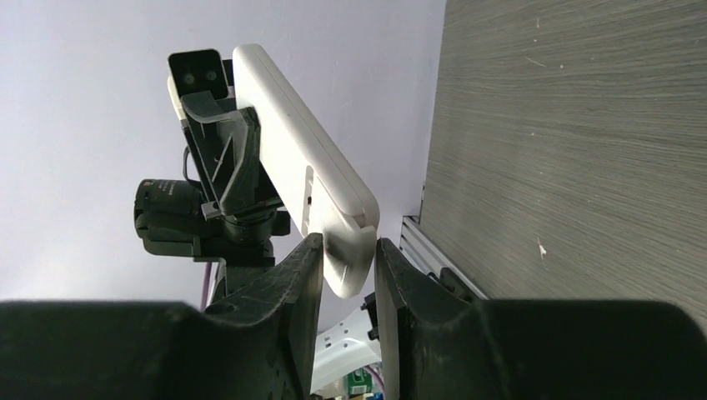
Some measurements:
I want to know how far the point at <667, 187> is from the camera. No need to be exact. 10 in
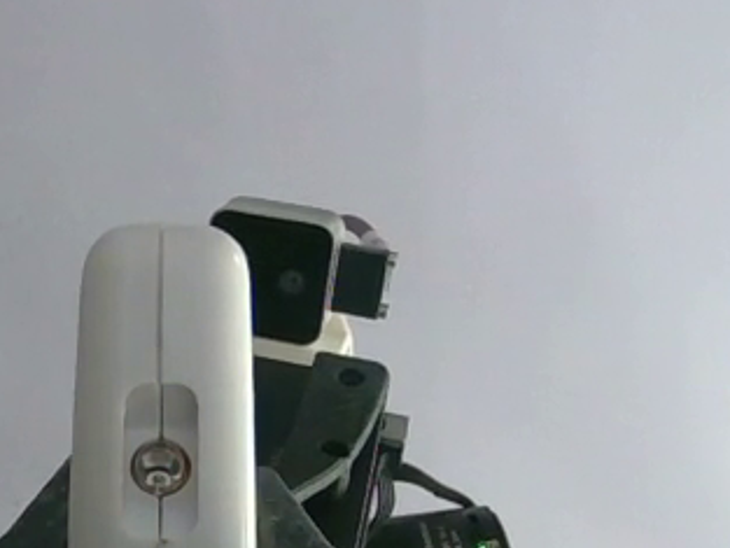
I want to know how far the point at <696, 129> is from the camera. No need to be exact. 37 in
